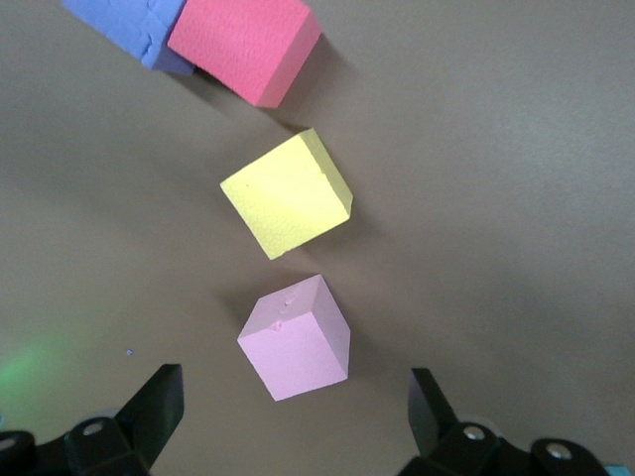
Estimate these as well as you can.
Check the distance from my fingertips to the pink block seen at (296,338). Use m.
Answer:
0.103m.
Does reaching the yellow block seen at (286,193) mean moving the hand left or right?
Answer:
Left.
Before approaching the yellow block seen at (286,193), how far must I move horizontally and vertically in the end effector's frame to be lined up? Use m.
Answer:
Left 0.011m, up 0.085m.
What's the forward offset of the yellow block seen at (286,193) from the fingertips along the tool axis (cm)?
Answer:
7.7cm.
